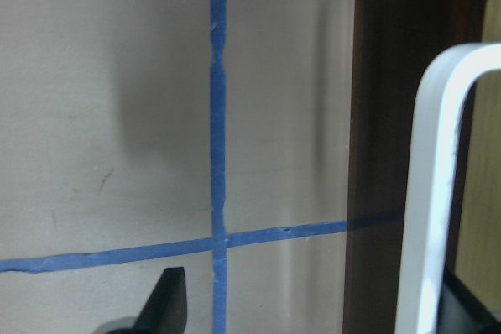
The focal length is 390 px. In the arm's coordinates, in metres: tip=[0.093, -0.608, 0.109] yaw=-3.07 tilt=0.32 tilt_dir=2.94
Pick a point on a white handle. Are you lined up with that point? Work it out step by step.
White handle: at (451, 73)
Going straight down, the gripper lands at: (238, 185)
Gap right in the picture ≈ 0.045 m
Gap up in the picture ≈ 0.081 m
Picture right, in the arm's axes = (cos(yaw), sin(yaw)) = (cos(-3.07), sin(-3.07)) = (-0.997, -0.072)
Picture up, in the arm's axes = (-sin(yaw), cos(yaw)) = (0.072, -0.997)
Move = gap right × picture right + gap up × picture up = 0.045 × (-0.997, -0.072) + 0.081 × (0.072, -0.997) = (-0.039, -0.084) m
Goal = tip + move = (0.093, -0.608) + (-0.039, -0.084) = (0.054, -0.692) m
Length of the move = √((-0.039)² + (-0.084)²) = 0.093 m
Lined up (within 0.02 m)? 0.093 ≥ 0.02, so no
